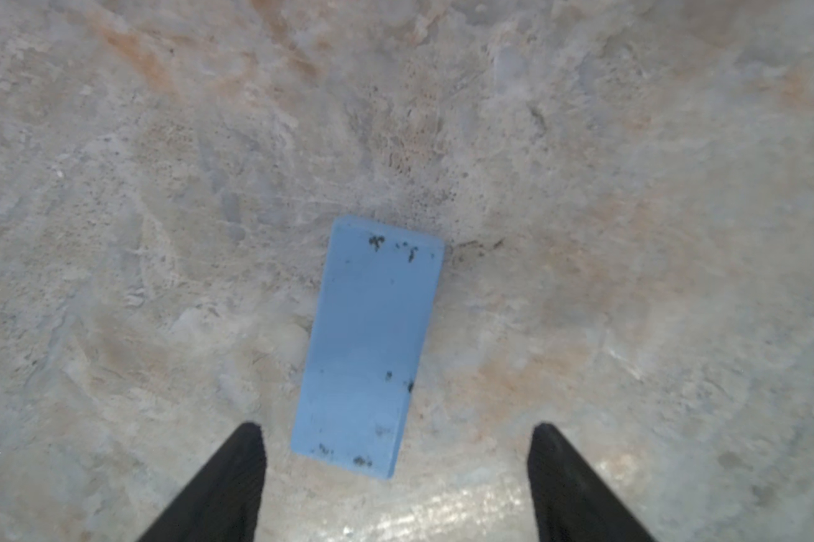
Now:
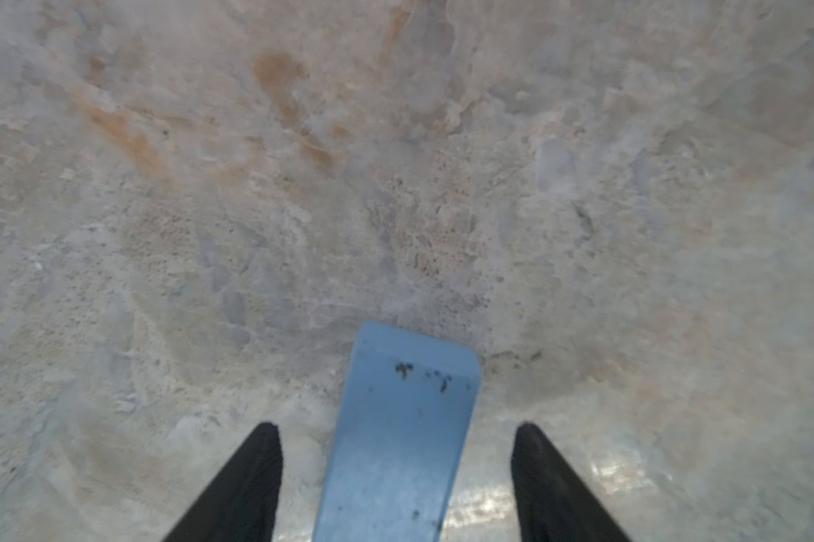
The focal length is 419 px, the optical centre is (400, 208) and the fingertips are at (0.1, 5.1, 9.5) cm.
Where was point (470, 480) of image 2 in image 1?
[440, 363]
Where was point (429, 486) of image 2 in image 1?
[400, 350]
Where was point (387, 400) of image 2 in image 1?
[362, 270]
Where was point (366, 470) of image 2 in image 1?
[343, 341]
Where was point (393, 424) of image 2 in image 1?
[368, 294]
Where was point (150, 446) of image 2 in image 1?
[156, 337]
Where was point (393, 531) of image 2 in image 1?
[369, 392]
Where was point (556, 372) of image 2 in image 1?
[517, 259]
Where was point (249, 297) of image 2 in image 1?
[244, 197]
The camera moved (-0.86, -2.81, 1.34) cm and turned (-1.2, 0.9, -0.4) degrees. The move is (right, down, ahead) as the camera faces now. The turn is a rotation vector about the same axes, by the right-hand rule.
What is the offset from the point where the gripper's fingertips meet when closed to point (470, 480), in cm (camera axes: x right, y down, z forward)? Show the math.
Same point in image 1: (440, 363)
Lens distortion: small
Without the rotation = (440, 363) rotated by (1.2, -0.9, 0.4) degrees = (432, 353)
Shift in y = 353 - 480 = -127 px
Pixels from centre = 353 - 208 = 145 px
Depth = (focal length * move down - pixels from centre * move ahead) / shift = (419 * (-2.81) - 145 * 1.34) / (-127) = (-1177.39 - 194.3) / (-127) = -1371.69 / (-127) = 10.8 cm
Right of the camera: about 1.8 cm
Down from the camera: about 6.6 cm
From the fingertips = (right, down, depth) - fingertips = (1.8, 6.6, 10.8) - (0.1, 5.1, 9.5) = (1.7, 1.5, 1.3) cm
Between the fingers? no
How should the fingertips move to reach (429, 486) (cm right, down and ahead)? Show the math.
Same point in image 1: (400, 350)
Lens distortion: small
Without the rotation = (400, 350) rotated by (1.2, -0.9, 0.4) degrees = (392, 340)
Shift in y = 340 - 486 = -146 px
Pixels from centre = 340 - 208 = 132 px
Depth = (focal length * move down - pixels from centre * move ahead) / shift = (419 * (-2.81) - 132 * 1.34) / (-146) = (-1177.39 - 176.88) / (-146) = -1354.27 / (-146) = 9.3 cm
Right of the camera: about 0.6 cm
Down from the camera: about 5.8 cm
From the fingertips = (right, down, depth) - fingertips = (0.6, 5.8, 9.3) - (0.1, 5.1, 9.5) = (0.5, 0.7, -0.2) cm
Between the fingers? yes
